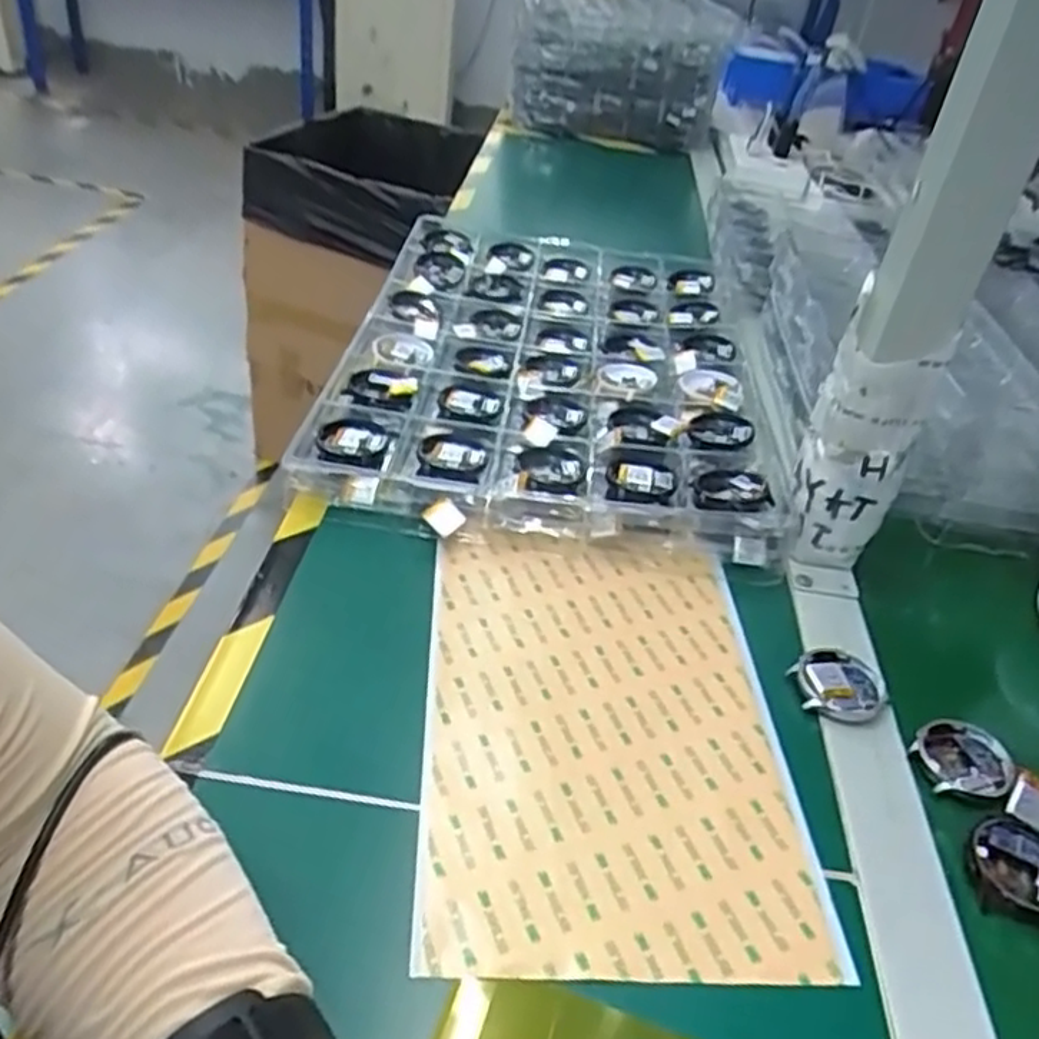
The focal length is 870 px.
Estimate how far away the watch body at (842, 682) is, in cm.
44.8
